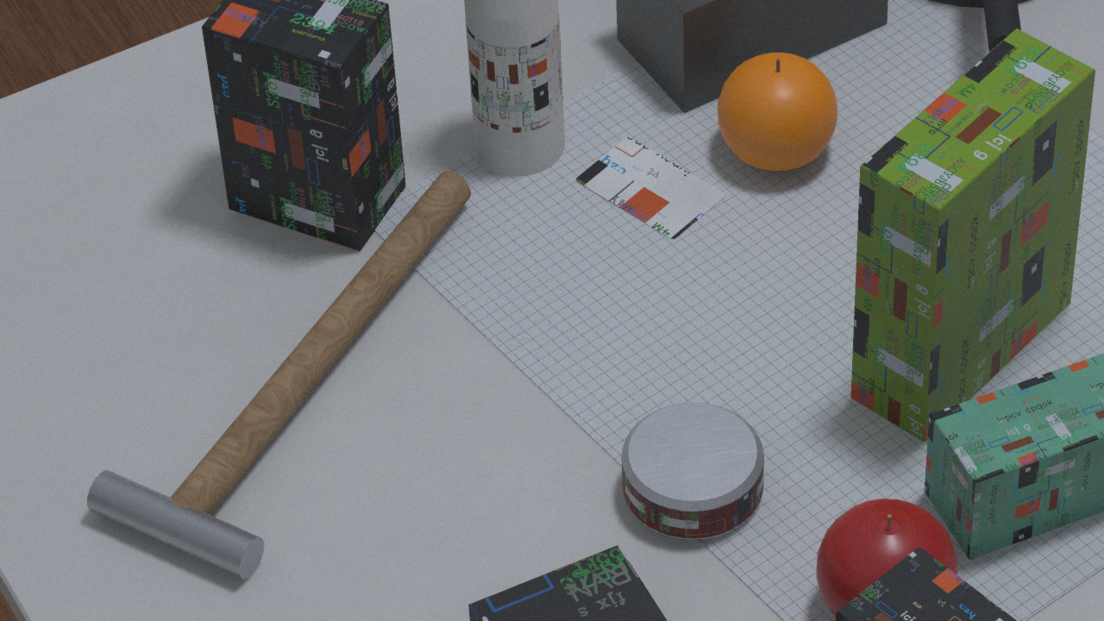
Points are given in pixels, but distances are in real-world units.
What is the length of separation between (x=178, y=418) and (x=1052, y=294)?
54.9cm

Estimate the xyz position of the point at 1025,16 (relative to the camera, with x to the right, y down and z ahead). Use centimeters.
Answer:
(32.4, -20.1, 236.0)

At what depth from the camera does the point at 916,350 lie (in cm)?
204.8

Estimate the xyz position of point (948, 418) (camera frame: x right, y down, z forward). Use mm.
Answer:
(232, 63, 2017)

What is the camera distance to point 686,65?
227.3 centimetres

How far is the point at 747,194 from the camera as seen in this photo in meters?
2.251

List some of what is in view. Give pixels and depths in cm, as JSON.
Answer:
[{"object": "hammer", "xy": [275, 403], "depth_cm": 210.9}, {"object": "box", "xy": [307, 113], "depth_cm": 215.4}]

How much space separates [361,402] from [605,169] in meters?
0.251

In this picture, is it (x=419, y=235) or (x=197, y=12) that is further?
(x=197, y=12)

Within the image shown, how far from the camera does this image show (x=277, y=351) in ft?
7.128

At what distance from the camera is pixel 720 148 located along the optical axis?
2.281m

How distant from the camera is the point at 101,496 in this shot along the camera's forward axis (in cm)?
206.4

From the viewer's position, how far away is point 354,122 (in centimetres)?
215.6

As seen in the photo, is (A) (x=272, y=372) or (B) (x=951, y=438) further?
(A) (x=272, y=372)

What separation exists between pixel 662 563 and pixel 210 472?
0.910ft

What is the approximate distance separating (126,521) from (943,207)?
1.714 ft

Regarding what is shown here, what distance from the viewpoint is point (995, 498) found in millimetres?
2002

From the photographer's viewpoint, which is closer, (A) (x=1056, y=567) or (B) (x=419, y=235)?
(A) (x=1056, y=567)
